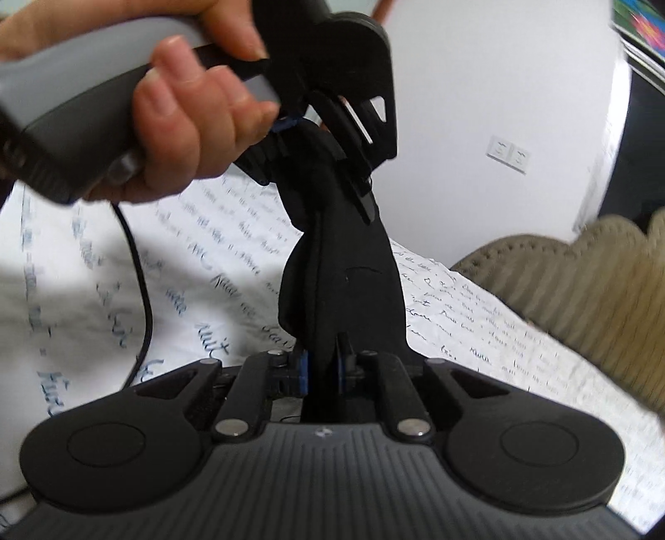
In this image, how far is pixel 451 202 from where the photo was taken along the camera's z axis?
45.37 inches

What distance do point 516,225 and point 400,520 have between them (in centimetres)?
120.9

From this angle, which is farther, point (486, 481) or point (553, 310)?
point (553, 310)

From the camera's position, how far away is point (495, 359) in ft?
1.624

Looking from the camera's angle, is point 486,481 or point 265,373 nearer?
point 486,481

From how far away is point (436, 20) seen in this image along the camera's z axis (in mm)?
1060

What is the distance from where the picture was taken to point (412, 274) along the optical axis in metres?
0.739

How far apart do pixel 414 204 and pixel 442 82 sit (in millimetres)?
576

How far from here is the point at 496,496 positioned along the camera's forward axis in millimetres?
34

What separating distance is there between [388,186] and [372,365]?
4.258ft

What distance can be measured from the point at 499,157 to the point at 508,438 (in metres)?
1.244

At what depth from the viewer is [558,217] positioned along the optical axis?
2.987ft

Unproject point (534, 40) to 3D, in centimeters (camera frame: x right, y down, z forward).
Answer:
(87.0, -96.4, 82.7)

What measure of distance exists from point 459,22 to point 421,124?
58.2cm

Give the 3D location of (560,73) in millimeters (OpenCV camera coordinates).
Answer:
(931, -786, 804)

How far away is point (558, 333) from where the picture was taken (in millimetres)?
890

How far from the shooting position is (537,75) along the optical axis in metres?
0.864

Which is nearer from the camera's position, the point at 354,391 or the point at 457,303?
the point at 354,391

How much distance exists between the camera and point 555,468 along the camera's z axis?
0.036 metres

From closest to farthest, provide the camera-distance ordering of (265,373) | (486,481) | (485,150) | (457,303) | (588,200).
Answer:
(486,481) < (265,373) < (457,303) < (588,200) < (485,150)

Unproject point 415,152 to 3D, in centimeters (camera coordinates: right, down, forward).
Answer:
(36.7, -49.3, 122.6)

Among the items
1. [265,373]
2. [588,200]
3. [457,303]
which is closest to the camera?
[265,373]

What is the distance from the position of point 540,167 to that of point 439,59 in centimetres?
65.1
